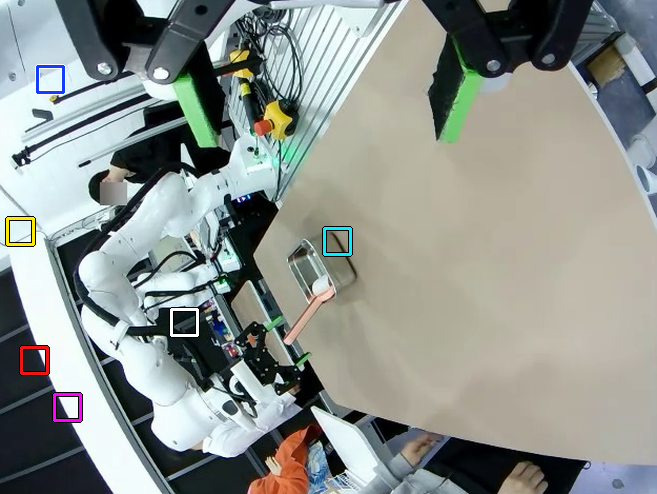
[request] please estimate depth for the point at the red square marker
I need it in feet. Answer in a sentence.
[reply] By my estimate, the point at the red square marker is 12.0 ft from the camera.
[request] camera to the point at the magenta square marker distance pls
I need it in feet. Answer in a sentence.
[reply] The photo places the point at the magenta square marker at a depth of 11.8 ft.
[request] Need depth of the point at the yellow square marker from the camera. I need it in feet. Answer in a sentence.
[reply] The camera is separated from the point at the yellow square marker by 12.3 ft.
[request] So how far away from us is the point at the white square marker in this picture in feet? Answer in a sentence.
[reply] The camera is separated from the point at the white square marker by 15.6 ft.
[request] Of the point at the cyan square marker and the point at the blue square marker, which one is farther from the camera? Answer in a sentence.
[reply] Between the point at the blue square marker and the point at the cyan square marker, the object deeper in the scene is the point at the blue square marker.
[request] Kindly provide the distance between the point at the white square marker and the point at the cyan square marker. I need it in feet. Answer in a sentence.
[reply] The distance separating the point at the white square marker and the point at the cyan square marker is roughly 15.0 ft.
